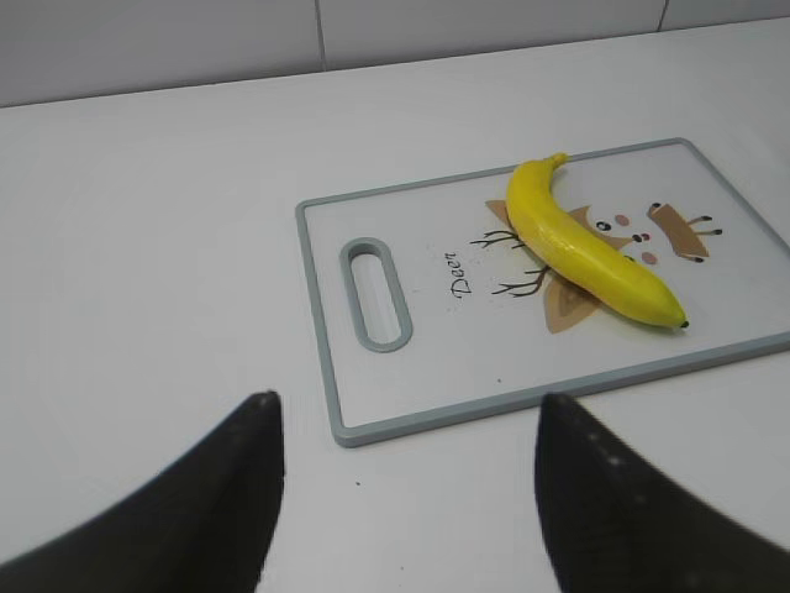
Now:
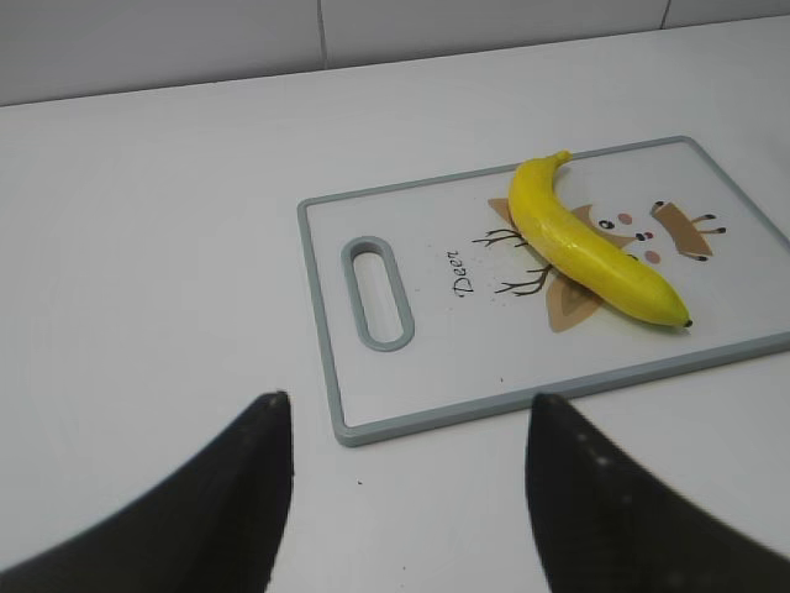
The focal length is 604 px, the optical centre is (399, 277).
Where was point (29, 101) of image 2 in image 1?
[28, 103]
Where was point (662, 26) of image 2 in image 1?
[659, 28]
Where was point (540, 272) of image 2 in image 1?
[537, 273]
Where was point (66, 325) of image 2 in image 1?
[65, 326]
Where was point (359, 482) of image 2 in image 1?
[357, 483]
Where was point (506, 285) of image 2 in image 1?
[504, 287]
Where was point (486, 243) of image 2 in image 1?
[484, 245]
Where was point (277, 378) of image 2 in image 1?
[275, 379]
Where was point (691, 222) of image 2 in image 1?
[688, 224]
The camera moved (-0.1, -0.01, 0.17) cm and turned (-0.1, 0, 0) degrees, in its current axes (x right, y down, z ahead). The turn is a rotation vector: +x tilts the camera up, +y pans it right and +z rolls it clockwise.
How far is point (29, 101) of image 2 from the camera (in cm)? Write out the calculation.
Match in image 1: (28, 103)
Lens distortion: small
Without the rotation = (28, 103) rotated by (0.1, 0, 0) degrees = (28, 102)
Disparity in x = 28 - 29 = -1 px, too small to triangulate
Estimated depth ≈ 63.9 cm
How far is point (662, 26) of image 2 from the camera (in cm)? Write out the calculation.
Match in image 1: (659, 28)
Lens distortion: small
Without the rotation = (659, 28) rotated by (0.1, 0, 0) degrees = (659, 27)
Disparity in x = 659 - 662 = -3 px, too small to triangulate
Estimated depth ≈ 71.8 cm
